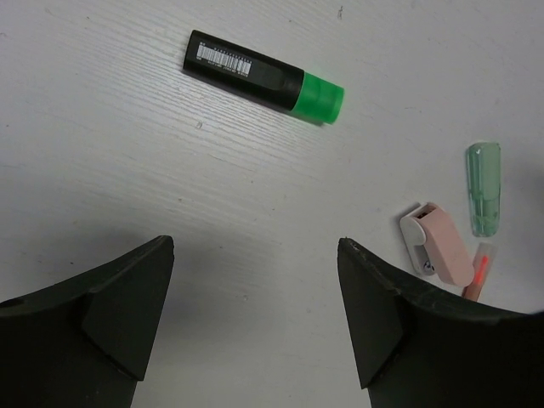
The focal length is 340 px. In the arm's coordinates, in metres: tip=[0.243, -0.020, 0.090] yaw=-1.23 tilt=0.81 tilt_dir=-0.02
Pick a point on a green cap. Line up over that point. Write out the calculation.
Green cap: pixel (319, 99)
Where the gripper would land: (216, 216)
Offset right in the image ~ 0.065 m
Offset up in the image ~ 0.077 m
Image right, in the arm's axes = (cos(yaw), sin(yaw)) = (cos(-1.23), sin(-1.23)) = (0.334, -0.942)
Image up, in the arm's axes = (-sin(yaw), cos(yaw)) = (0.942, 0.334)
Move = offset right * image right + offset up * image up = 0.065 * (0.334, -0.942) + 0.077 * (0.942, 0.334) = (0.094, -0.036) m
Goal = tip + move = (0.243, -0.020) + (0.094, -0.036) = (0.337, -0.056) m
Length of the move = sqrt(0.094**2 + (-0.036)**2) = 0.101 m
Lined up to begin with (within 0.02 m)? 0.101 >= 0.02, so no
